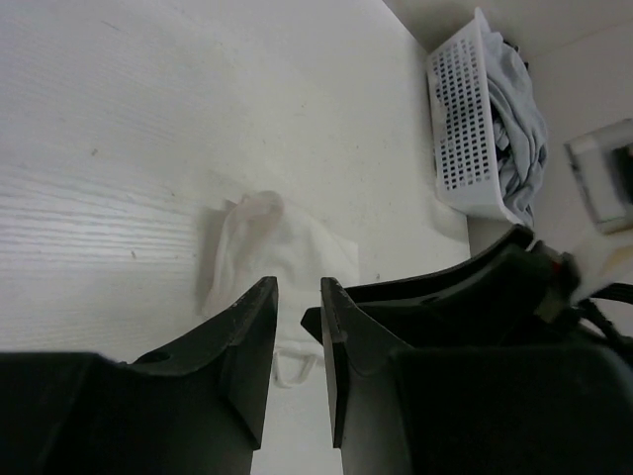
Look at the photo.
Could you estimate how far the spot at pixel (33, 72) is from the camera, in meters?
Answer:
It's 0.206 m away.
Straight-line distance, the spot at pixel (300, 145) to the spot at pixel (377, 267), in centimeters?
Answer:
My estimate is 17.9 cm.
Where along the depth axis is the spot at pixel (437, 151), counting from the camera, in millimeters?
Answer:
657 mm or so.
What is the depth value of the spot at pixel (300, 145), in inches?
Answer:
Estimated at 15.0 in.
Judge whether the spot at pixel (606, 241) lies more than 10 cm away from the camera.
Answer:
Yes
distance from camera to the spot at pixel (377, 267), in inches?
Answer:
The camera is 18.5 in from the spot at pixel (377, 267).
